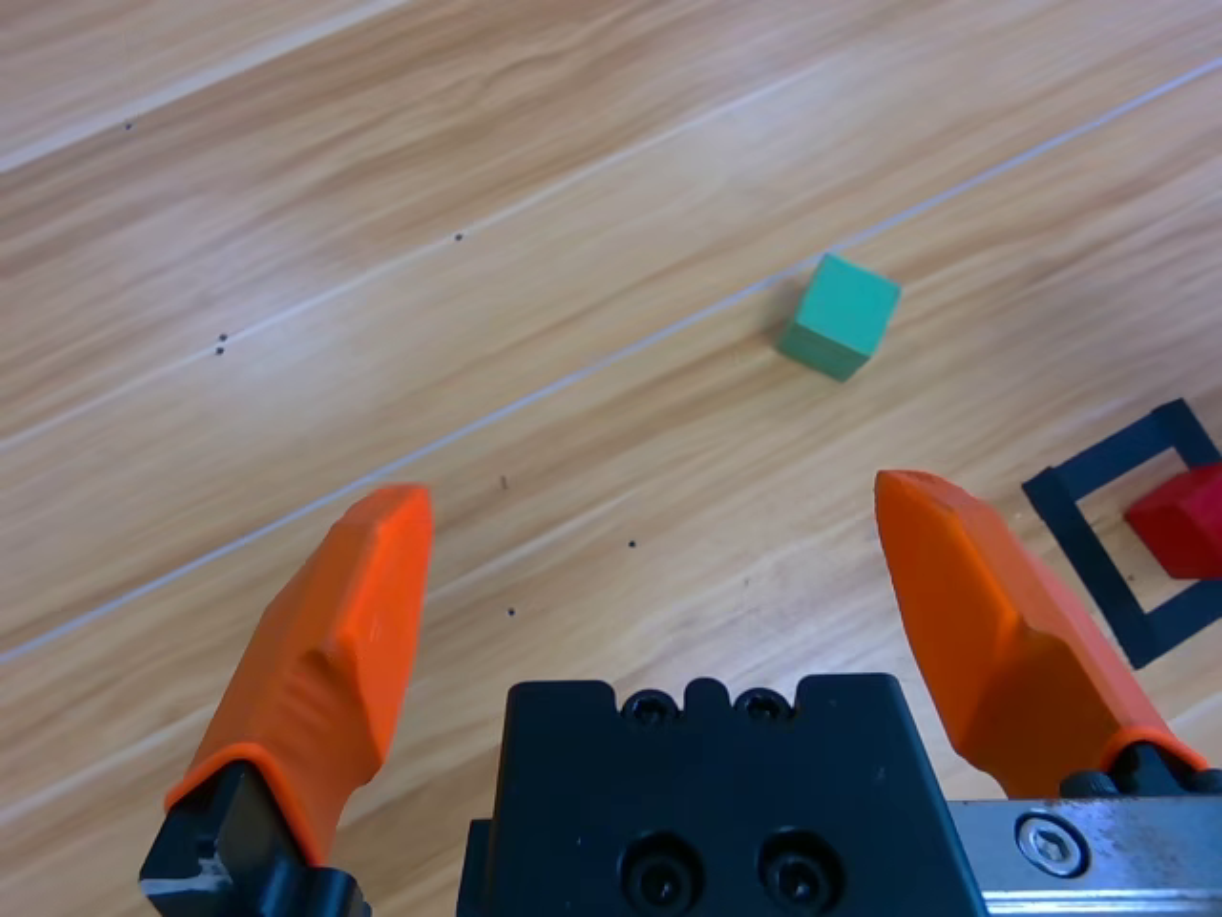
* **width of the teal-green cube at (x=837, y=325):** 4.1 cm
